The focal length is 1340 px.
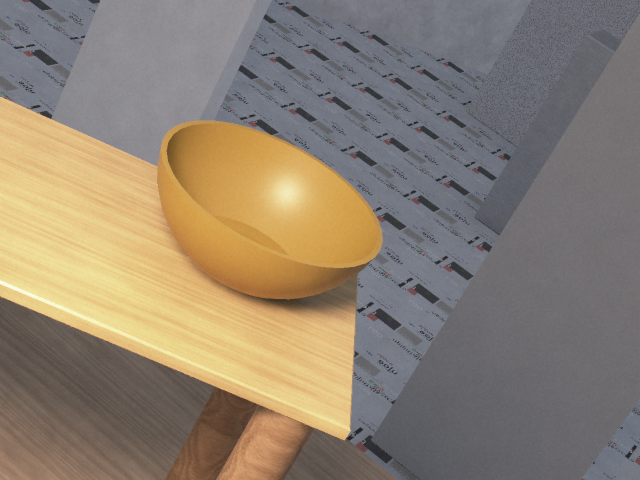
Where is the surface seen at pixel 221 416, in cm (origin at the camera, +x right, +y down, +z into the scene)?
(-5.7, 10.2, 77.6)

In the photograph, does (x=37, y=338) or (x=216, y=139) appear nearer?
(x=216, y=139)

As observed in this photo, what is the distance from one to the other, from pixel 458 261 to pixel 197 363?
239.6 centimetres

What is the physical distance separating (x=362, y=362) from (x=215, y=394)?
1.680 meters

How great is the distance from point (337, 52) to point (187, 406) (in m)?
2.773

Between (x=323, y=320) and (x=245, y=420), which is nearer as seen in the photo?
(x=323, y=320)

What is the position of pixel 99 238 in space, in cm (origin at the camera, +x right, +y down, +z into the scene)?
(-10.6, -0.1, 64.8)

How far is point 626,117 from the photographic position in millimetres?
1918

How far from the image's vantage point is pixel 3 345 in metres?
0.961

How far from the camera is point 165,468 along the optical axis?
3.058 feet

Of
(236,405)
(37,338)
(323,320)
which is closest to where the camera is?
(323,320)

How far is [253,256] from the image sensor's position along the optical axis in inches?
24.36

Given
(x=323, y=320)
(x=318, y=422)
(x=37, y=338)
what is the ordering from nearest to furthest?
(x=318, y=422)
(x=323, y=320)
(x=37, y=338)

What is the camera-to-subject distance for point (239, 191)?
717 millimetres

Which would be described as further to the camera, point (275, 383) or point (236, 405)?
point (236, 405)

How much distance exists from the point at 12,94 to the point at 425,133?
121.3cm

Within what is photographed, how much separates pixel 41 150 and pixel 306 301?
15.7 cm

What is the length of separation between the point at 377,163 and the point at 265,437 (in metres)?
2.602

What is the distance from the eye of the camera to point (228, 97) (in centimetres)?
312.8

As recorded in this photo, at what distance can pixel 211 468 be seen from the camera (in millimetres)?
795

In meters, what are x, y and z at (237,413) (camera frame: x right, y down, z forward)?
(-0.048, 0.100, 0.774)

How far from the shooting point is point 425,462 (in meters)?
2.213

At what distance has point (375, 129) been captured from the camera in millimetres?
3370
